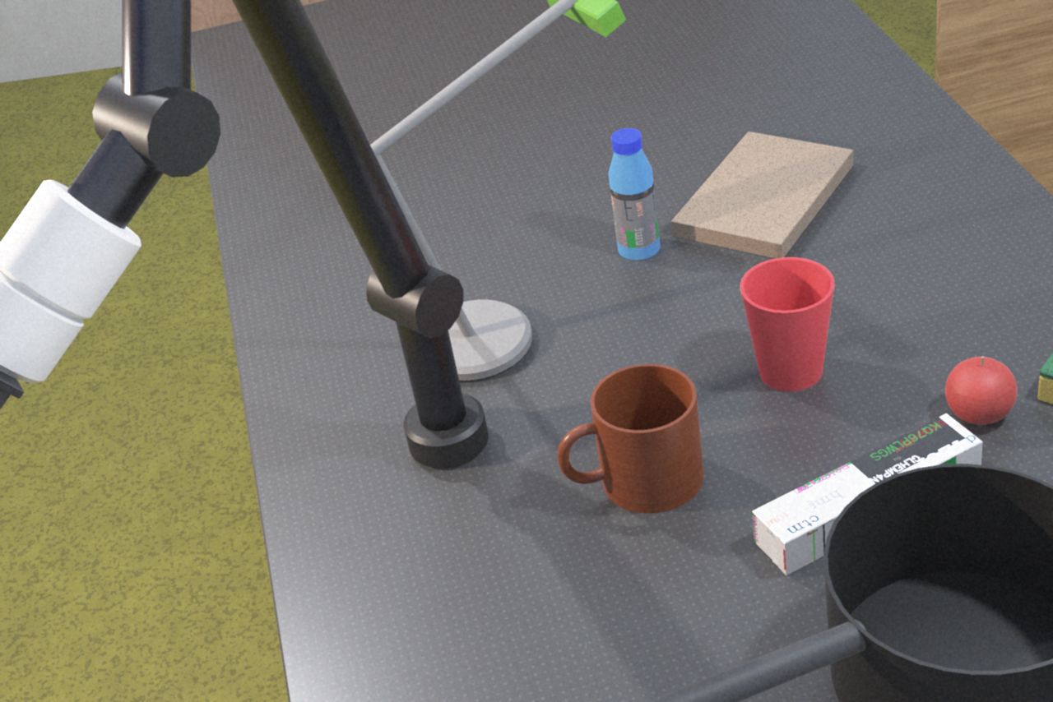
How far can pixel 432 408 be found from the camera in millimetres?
1358

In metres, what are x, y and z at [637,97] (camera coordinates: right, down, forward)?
(0.137, -0.312, 1.870)

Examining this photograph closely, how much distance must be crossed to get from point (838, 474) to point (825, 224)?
16.68 inches

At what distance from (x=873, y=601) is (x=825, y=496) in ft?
0.315

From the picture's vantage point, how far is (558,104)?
1.884 metres

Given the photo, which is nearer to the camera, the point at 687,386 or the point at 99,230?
the point at 99,230

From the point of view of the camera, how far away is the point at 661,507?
130.0cm

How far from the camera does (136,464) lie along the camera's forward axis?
2.616 metres

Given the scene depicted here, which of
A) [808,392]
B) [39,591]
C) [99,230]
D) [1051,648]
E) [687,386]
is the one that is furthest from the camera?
[39,591]

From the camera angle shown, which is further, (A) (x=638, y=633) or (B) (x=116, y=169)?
(A) (x=638, y=633)

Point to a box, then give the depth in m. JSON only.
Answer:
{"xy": [763, 195], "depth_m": 1.626}

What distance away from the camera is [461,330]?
1.501 metres

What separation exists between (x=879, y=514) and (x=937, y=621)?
9.8 cm

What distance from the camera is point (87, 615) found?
2347 mm

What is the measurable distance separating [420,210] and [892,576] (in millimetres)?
759

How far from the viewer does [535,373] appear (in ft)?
4.841

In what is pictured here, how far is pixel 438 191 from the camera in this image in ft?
5.785

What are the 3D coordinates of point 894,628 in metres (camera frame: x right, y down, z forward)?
(0.282, 0.213, 1.164)
